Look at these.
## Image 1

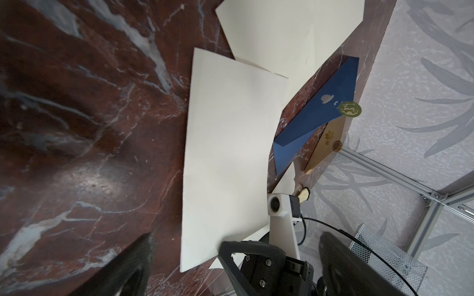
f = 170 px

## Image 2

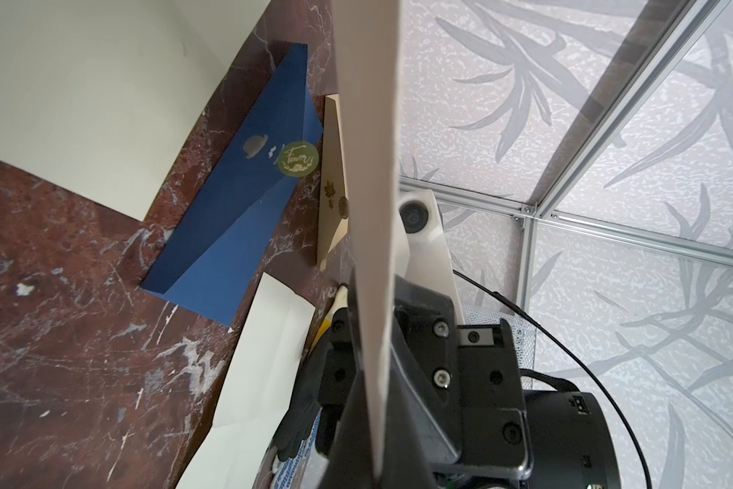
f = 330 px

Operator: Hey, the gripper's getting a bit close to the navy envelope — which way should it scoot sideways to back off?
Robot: Right
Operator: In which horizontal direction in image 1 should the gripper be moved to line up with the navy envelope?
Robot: Right
